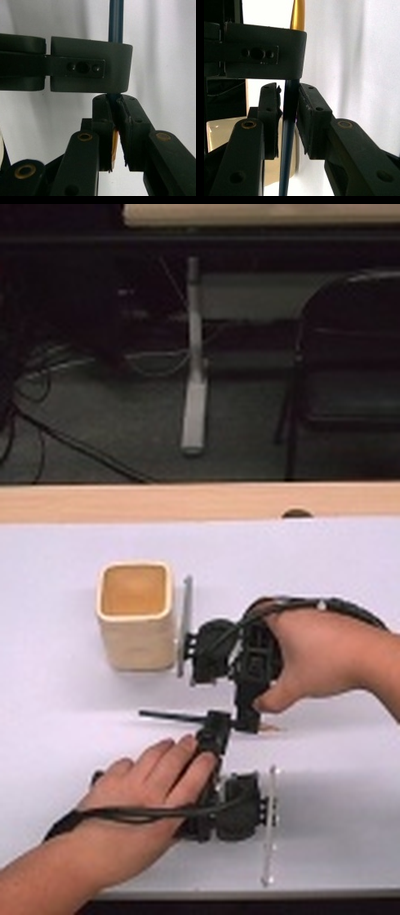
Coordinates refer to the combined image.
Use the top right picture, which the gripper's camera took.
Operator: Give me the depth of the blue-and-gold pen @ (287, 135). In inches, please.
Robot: The z-distance from the camera to the blue-and-gold pen @ (287, 135) is 3.9 in.
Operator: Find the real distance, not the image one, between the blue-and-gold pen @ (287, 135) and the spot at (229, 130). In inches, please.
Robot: The distance separating the blue-and-gold pen @ (287, 135) and the spot at (229, 130) is roughly 5.4 in.
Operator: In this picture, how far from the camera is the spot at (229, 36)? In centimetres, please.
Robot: The range from the camera to the spot at (229, 36) is 7.3 cm.
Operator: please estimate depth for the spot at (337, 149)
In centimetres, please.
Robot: The range from the camera to the spot at (337, 149) is 6.8 cm.
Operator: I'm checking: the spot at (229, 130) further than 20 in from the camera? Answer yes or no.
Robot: no
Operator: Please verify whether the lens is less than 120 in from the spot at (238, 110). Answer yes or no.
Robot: yes
